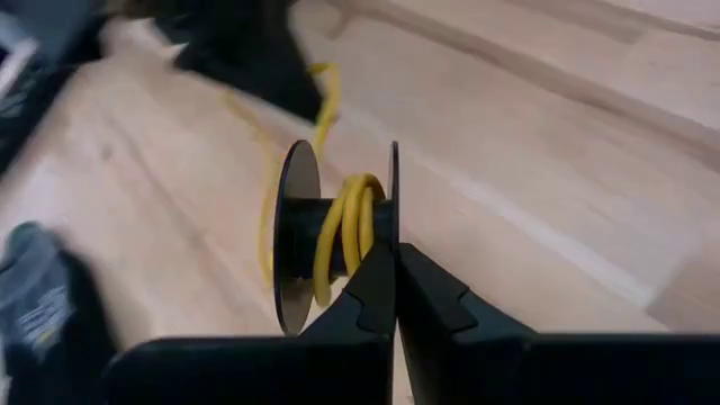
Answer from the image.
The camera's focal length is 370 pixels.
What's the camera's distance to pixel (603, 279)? 17.0 centimeters.
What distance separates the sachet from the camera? Not in the image.
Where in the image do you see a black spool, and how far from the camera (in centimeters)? (302, 237), 12.0 centimeters
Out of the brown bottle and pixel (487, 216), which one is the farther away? Not in view.
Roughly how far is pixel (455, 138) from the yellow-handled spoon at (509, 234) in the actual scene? No yellow-handled spoon in this image.
